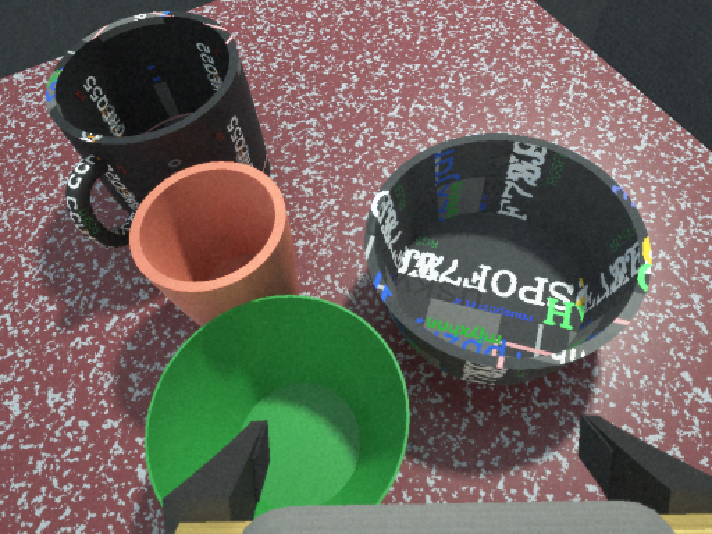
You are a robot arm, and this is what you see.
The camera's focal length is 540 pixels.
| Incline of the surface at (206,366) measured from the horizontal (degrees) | 70 |
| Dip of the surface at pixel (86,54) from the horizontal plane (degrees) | 89 |
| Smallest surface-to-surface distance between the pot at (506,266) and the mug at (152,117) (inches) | 3.0 |
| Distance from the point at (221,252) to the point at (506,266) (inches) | 5.8 |
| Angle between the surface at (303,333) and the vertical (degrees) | 23 |
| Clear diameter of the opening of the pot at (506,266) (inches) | 4.3 |
